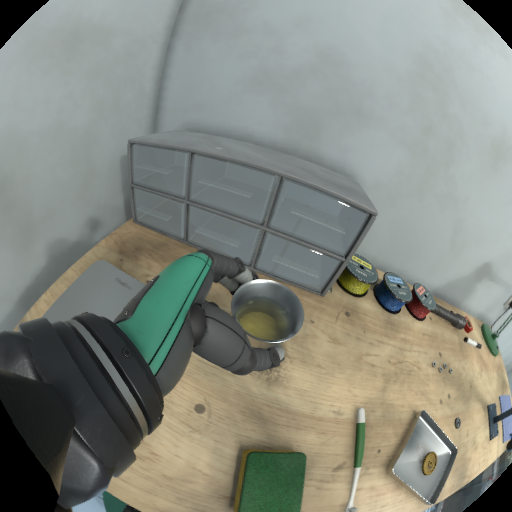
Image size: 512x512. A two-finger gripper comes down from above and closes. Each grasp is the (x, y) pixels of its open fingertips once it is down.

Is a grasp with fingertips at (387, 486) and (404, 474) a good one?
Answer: Yes

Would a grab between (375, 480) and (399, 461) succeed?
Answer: Yes

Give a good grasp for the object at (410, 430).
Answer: [[385, 485], [403, 474]]

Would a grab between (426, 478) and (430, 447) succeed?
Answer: Yes

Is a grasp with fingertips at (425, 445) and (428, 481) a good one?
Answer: Yes

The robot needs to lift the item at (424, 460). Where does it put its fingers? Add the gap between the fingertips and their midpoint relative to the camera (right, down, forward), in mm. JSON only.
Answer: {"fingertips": [[424, 480], [429, 447]], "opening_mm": 69, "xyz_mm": [291, 353, 98]}

